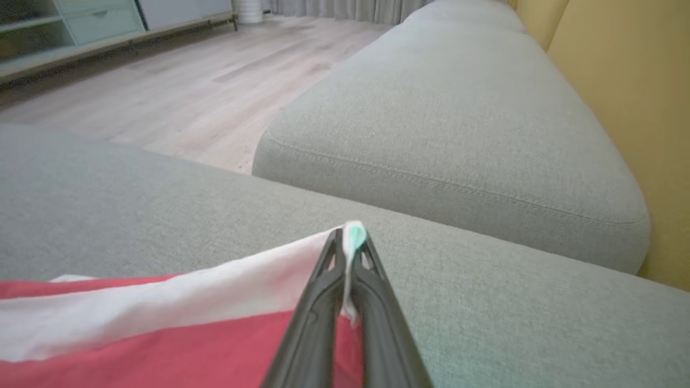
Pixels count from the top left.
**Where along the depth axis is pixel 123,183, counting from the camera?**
24.0 cm

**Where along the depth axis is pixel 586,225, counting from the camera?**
29.8 cm

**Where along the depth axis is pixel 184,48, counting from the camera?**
198.0 cm

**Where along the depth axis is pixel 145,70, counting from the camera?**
162.2 cm

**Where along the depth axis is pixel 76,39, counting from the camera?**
139.8 cm

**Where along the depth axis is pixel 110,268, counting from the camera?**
16.6 cm

